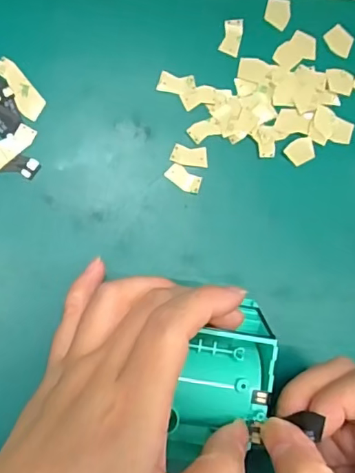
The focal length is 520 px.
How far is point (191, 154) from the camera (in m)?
0.29
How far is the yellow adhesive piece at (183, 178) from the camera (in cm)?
28.6
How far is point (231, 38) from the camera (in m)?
0.29
